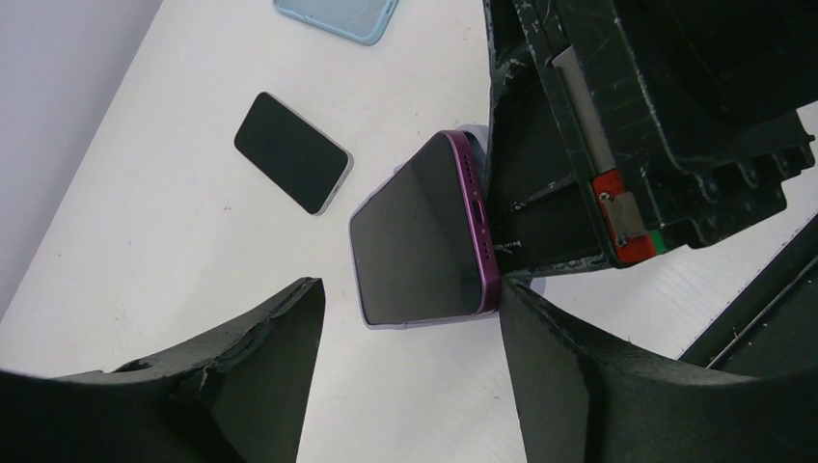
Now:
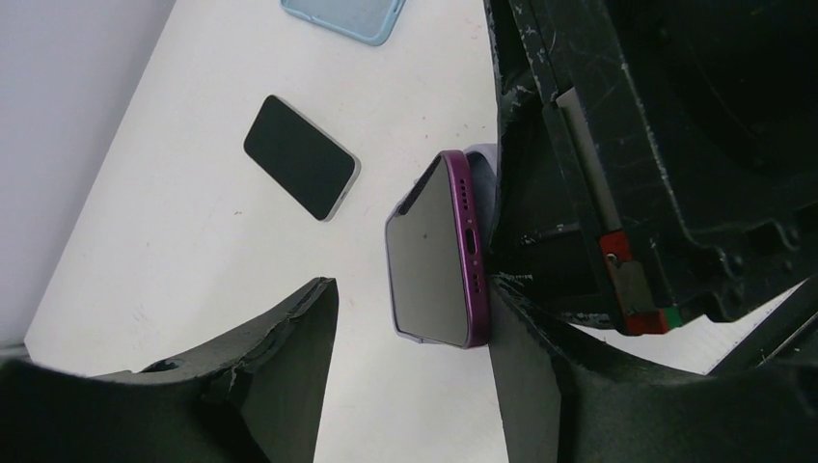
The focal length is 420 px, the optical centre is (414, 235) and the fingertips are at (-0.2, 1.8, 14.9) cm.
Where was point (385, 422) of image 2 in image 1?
[375, 412]
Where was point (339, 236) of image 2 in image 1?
[331, 229]
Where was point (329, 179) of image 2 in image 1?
[321, 174]
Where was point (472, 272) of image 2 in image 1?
[481, 240]
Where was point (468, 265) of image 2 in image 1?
[477, 234]
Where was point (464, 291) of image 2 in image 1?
[475, 259]
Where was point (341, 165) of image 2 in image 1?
[334, 160]
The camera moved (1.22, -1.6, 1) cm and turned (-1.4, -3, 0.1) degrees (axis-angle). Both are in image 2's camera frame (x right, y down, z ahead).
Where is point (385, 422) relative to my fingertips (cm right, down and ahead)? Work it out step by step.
Same point in image 1: (375, 412)
Lens distortion: small
Without the rotation = (375, 412) rotated by (1.4, 3, -0.1) degrees = (398, 399)
Disparity in y = 399 - 422 = -23 px
Pixels from centre = 399 - 235 = 164 px
Depth = (focal length × move down - pixels from centre × move ahead) / disparity = (420 × (-1.6) - 164 × 1) / (-23) = (-672 - 164) / (-23) = -836 / (-23) = 36.3 cm
Right of the camera ≈ -2.6 cm
Down from the camera ≈ 16.3 cm
From the fingertips = (right, down, depth) - fingertips = (-2.6, 16.3, 36.3) - (-0.2, 1.8, 14.9) = (-2.4, 14.5, 21.4) cm
Between the fingers? no
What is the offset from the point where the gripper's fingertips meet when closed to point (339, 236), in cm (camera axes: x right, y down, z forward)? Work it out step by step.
Same point in image 1: (331, 229)
Lens distortion: small
Without the rotation = (331, 229) rotated by (1.4, 3, -0.1) degrees = (354, 219)
Disparity in y = 219 - 236 = -17 px
Pixels from centre = 219 - 235 = -16 px
Depth = (focal length × move down - pixels from centre × move ahead) / disparity = (420 × (-1.6) - (-16) × 1) / (-17) = (-672 - (-16)) / (-17) = -656 / (-17) = 38.6 cm
Right of the camera = (x - centre x) × depth / focal length = (339 - 414) × 38.6 / 420 = -6.9 cm
Down from the camera = (y - centre y) × depth / focal length = (236 - 235) × 38.6 / 420 = 0.1 cm
From the fingertips = (right, down, depth) - fingertips = (-6.9, 0.1, 38.6) - (-0.2, 1.8, 14.9) = (-6.7, -1.7, 23.7) cm
Between the fingers? no
